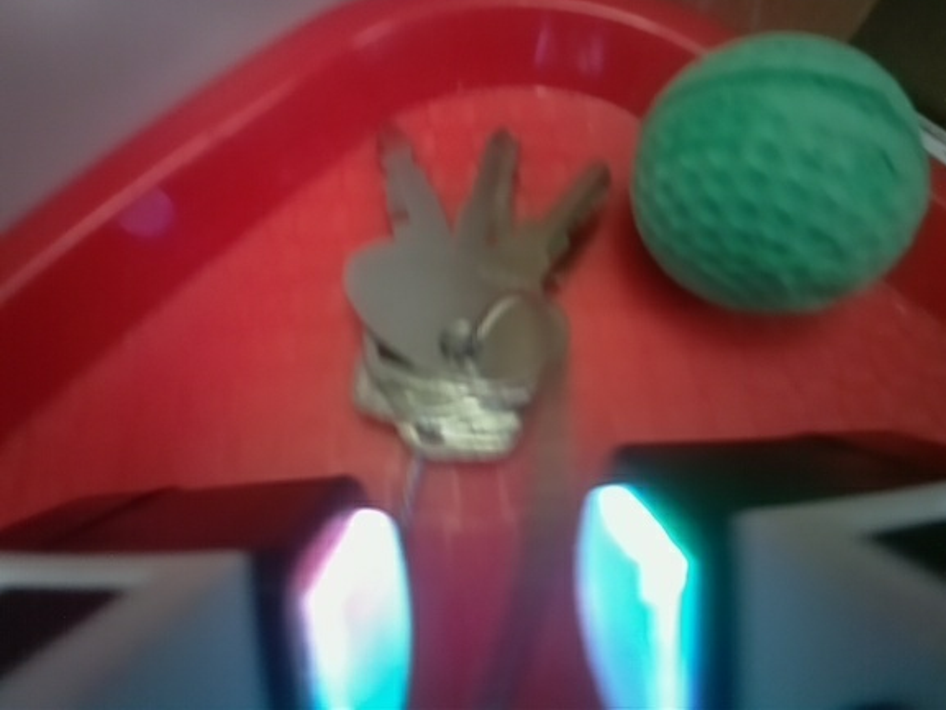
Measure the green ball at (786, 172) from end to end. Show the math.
Real size ≈ 3.7 cm
Edge pixels: (635, 172), (928, 172)
Size in pixels = 928 - 635 = 293 px
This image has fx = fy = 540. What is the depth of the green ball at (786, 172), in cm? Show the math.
Depth = focal length * real size / size in pixels = 540 * 3.7 / 293 = 6.8 cm
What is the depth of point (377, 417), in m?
0.08
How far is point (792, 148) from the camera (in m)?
0.06
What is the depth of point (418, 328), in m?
0.08
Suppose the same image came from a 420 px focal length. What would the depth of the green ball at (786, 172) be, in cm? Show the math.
Depth = focal length * real size / size in pixels = 420 * 3.7 / 293 = 5.3 cm
